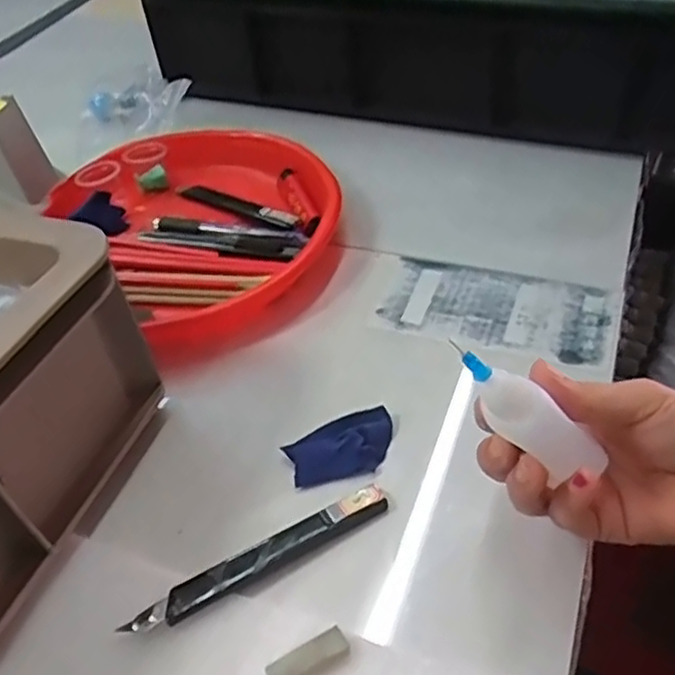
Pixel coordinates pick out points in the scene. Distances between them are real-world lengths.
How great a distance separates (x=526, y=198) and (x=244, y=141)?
24.6cm

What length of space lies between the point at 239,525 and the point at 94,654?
0.091m

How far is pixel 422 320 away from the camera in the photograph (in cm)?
46.5

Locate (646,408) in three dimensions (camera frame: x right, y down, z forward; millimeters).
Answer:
(132, 30, 292)

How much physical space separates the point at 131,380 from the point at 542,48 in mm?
421

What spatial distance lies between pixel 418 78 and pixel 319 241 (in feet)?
0.860

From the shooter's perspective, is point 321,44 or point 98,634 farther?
point 321,44

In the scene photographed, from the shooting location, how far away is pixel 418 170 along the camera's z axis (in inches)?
23.57

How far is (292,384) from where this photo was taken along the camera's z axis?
17.18 inches

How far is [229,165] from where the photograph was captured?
24.39 inches

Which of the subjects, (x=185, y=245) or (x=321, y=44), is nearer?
(x=185, y=245)

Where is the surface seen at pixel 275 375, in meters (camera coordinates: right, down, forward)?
(-0.040, 0.024, 0.443)

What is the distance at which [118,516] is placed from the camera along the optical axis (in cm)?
38.1

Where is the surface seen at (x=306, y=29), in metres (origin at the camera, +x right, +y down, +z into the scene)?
(-0.029, -0.290, 0.645)

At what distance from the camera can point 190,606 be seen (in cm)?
32.7

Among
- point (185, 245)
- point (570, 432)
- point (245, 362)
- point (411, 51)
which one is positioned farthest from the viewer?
point (411, 51)

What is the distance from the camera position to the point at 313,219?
0.539 m

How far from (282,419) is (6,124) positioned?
347mm

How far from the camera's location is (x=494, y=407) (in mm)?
272

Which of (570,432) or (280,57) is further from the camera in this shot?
(280,57)

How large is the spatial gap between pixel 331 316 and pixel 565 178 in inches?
9.05

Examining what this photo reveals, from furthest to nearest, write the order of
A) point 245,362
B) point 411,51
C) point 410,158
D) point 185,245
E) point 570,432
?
point 411,51 → point 410,158 → point 185,245 → point 245,362 → point 570,432

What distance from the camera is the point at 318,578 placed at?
1.101 ft
